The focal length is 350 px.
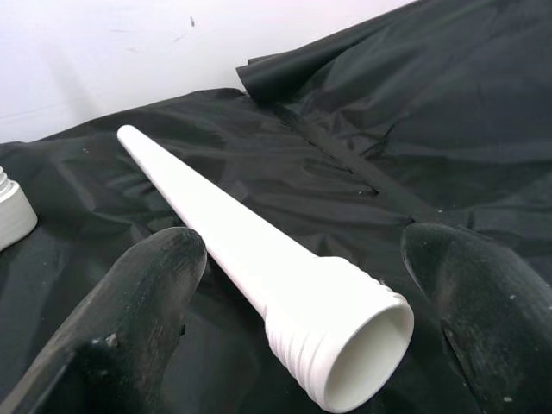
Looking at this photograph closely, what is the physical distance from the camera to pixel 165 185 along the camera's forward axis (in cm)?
21.0

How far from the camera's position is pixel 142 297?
6.5cm

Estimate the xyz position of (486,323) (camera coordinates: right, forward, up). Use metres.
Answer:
(0.040, 0.066, -0.023)

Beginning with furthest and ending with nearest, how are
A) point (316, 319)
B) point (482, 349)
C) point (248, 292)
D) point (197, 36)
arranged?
point (197, 36) > point (248, 292) > point (316, 319) > point (482, 349)

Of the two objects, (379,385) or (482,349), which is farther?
(379,385)

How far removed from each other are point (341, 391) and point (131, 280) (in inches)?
2.52

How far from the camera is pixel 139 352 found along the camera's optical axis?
0.202ft

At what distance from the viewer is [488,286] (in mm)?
67

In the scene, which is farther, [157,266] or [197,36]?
[197,36]

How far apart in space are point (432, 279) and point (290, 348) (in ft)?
0.139

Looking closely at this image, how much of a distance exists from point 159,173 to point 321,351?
164mm

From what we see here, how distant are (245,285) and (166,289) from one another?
0.071m

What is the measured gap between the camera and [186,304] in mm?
89

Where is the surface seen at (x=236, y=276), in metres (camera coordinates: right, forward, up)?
(-0.017, 0.149, -0.032)

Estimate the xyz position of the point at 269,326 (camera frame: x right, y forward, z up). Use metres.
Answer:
(-0.002, 0.112, -0.040)

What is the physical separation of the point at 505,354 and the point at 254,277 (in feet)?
0.300

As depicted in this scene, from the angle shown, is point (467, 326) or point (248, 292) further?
point (248, 292)

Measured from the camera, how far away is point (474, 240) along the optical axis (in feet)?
0.256

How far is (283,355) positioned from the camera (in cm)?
10.0

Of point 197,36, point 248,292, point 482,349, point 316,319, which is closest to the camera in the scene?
point 482,349

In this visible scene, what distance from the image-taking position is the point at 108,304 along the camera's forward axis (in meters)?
0.062

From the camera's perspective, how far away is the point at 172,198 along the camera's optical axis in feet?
0.670

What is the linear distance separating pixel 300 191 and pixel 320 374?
158mm
